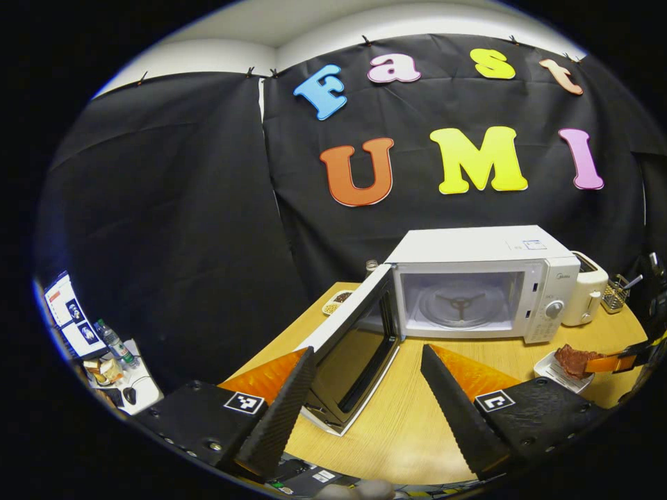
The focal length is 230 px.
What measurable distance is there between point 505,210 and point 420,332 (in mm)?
600

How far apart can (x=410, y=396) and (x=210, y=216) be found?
0.902 meters

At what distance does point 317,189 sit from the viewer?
35.12 inches

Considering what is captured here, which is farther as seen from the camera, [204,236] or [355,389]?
[204,236]

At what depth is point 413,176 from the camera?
745 millimetres

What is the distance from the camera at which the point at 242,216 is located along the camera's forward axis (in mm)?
853

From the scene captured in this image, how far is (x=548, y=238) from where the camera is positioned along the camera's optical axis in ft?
1.083

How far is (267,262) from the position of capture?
3.057 feet

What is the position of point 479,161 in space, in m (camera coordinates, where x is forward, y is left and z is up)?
(0.620, -0.512, 0.377)

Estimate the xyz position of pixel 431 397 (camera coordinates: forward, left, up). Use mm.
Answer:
(301, -170, -321)

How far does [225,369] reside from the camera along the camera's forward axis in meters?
0.790

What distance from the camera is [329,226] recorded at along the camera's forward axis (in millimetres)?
921

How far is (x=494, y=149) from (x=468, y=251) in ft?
1.824

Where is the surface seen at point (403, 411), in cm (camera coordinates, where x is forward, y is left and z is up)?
(29.1, -11.0, -34.0)

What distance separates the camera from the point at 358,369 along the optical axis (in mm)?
340

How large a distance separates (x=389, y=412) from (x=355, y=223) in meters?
0.742

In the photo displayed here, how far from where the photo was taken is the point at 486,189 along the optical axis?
0.639 meters

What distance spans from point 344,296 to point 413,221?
40.9 centimetres

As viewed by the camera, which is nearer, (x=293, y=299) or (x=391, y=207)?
(x=391, y=207)

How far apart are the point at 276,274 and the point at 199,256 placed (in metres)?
0.351

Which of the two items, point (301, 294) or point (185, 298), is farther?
point (301, 294)
